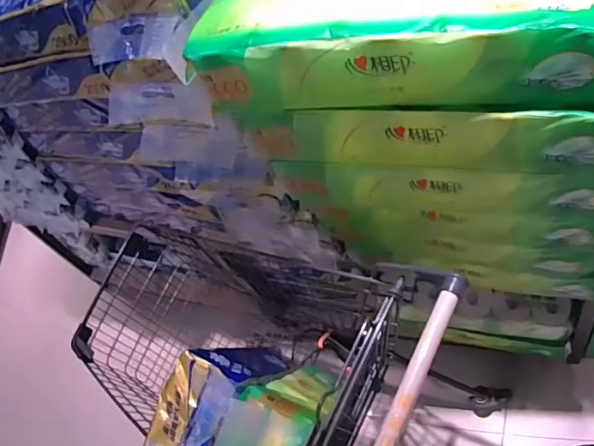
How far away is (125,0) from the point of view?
688mm

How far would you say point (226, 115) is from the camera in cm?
72.0

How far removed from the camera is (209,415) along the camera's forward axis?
27.30 inches

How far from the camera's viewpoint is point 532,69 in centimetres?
48.4

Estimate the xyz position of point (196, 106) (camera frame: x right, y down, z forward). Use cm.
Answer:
(-15.1, -15.9, 73.5)

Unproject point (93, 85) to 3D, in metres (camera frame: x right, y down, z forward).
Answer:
(-0.377, -0.225, 0.865)

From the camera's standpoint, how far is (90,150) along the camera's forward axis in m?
1.13

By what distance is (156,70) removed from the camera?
0.74 meters

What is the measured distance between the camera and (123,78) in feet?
2.61

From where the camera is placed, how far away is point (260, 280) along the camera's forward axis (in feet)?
5.50

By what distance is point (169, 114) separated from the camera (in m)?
0.81

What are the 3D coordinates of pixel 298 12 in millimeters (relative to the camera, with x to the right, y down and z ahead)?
(-11, -235, 573)
